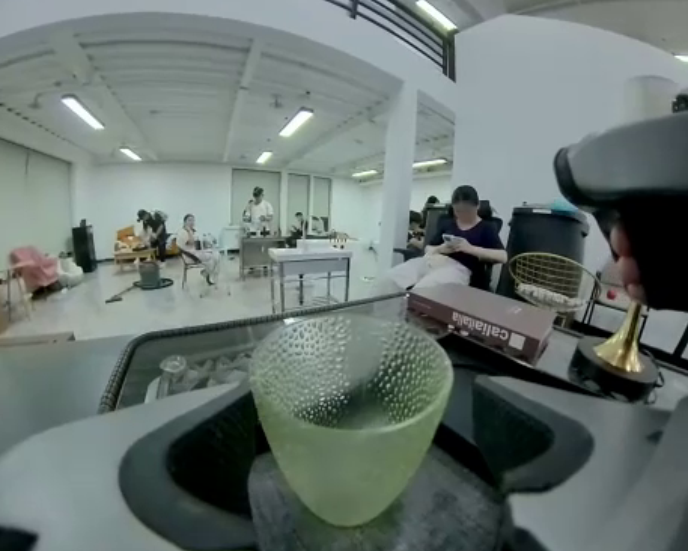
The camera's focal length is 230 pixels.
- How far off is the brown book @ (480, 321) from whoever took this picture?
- 31 centimeters
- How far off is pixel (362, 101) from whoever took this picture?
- 286 centimeters
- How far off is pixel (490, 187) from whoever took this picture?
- 234 centimeters
